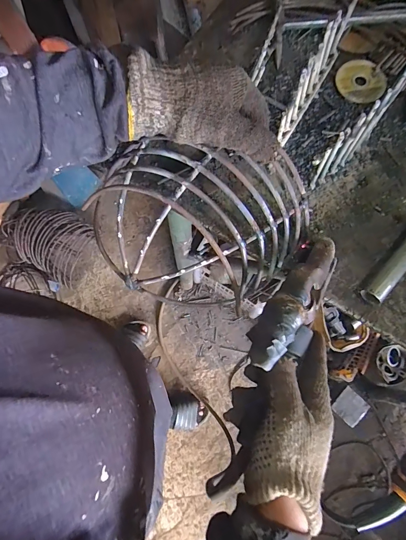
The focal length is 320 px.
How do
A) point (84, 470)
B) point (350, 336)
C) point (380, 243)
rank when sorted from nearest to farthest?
1. point (84, 470)
2. point (380, 243)
3. point (350, 336)

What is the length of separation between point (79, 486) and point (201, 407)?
0.99 meters

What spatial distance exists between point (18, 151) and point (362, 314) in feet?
1.27

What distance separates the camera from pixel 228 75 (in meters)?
0.28

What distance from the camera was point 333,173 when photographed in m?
0.42

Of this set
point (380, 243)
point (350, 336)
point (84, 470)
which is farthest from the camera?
point (350, 336)

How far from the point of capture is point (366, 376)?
1.14m

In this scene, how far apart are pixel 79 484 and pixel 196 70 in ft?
1.10

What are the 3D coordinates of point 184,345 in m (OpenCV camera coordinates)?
(-0.072, 0.294, 1.233)

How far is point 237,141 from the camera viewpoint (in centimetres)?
28.8

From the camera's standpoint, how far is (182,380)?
47.55 inches

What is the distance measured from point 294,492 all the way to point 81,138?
33.8 centimetres

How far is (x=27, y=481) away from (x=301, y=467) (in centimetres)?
19.5

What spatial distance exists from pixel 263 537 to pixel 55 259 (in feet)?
3.87

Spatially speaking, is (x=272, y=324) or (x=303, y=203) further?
(x=303, y=203)

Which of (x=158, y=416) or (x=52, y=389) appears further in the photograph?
(x=158, y=416)

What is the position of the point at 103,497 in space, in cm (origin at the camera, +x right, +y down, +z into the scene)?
(-7.4, 17.0, 23.7)

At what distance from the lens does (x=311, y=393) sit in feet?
0.96

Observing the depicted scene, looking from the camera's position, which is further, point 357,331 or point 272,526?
point 357,331

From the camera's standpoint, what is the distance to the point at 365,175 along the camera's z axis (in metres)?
0.43

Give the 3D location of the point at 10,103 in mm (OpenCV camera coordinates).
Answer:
(-139, -121, 230)

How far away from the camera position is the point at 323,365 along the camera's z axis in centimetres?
31.2

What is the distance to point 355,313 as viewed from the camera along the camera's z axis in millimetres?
376
